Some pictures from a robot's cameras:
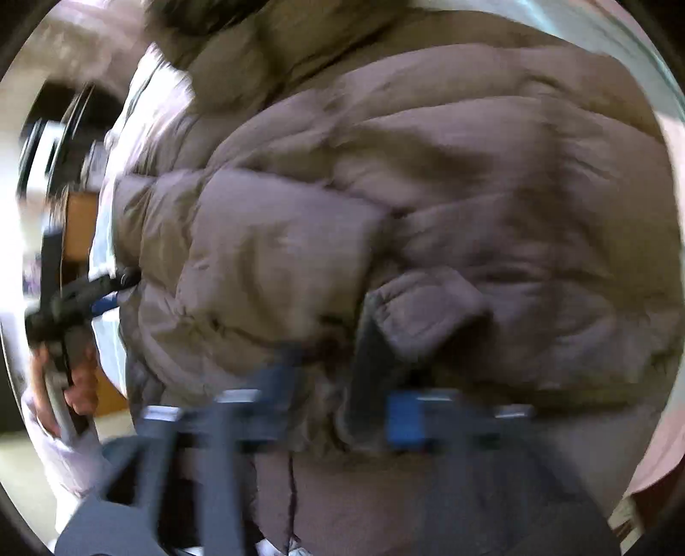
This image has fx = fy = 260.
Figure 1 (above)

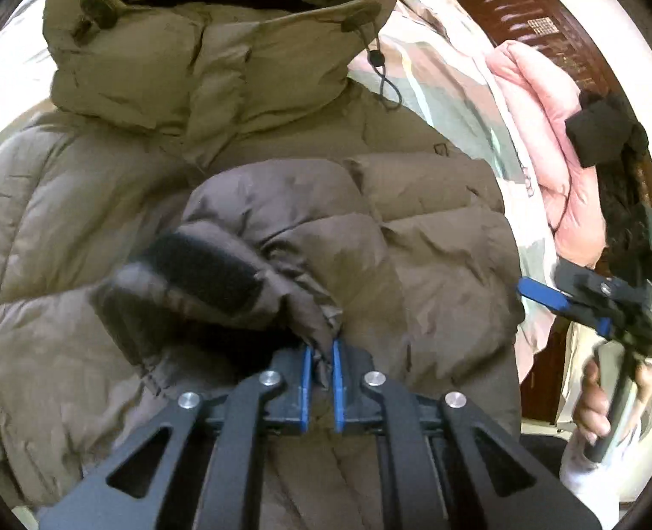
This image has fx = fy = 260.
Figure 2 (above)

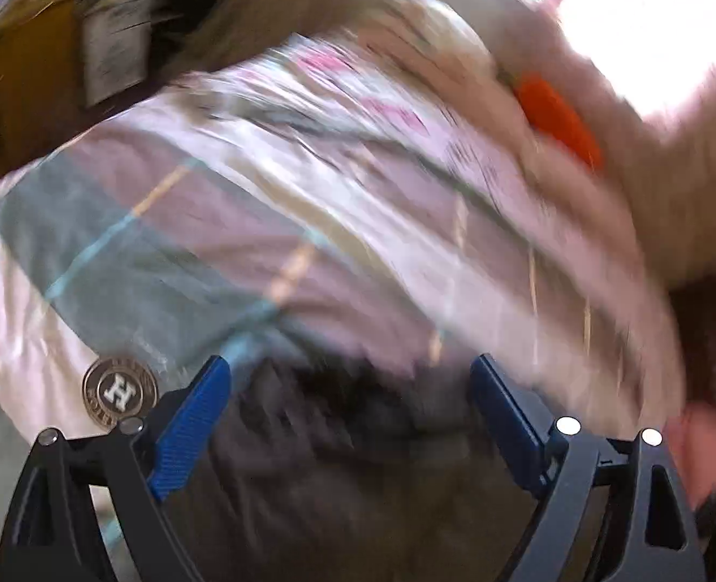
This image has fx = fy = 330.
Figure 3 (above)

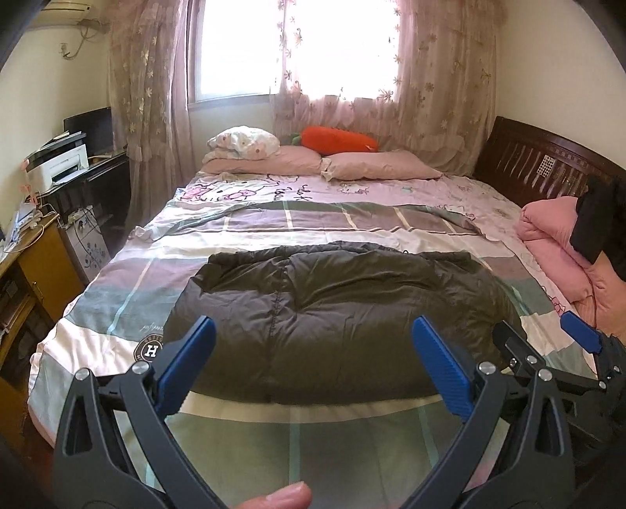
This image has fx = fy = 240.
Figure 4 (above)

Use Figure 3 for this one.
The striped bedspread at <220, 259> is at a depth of 34cm.
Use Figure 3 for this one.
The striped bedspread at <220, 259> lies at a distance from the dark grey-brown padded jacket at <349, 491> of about 28cm.
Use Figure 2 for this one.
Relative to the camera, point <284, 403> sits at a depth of 7cm.
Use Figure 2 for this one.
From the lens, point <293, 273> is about 10cm away.
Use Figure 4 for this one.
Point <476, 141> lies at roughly 136cm from the camera.
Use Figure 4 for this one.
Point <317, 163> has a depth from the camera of 122cm.
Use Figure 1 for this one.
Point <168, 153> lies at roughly 24cm from the camera.
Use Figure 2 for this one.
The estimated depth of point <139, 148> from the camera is 11cm.
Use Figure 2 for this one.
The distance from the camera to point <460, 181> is 17cm.
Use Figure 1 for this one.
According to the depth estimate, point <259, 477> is 17cm from the camera.
